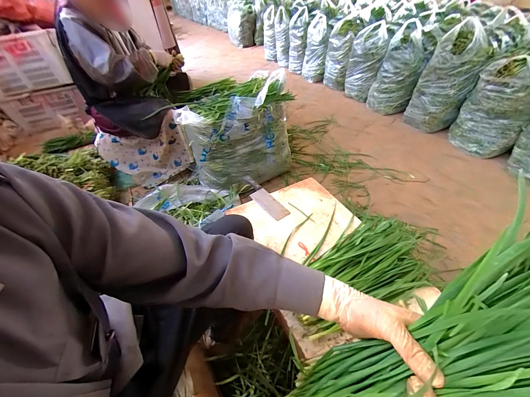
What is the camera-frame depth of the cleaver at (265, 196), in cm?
87.6
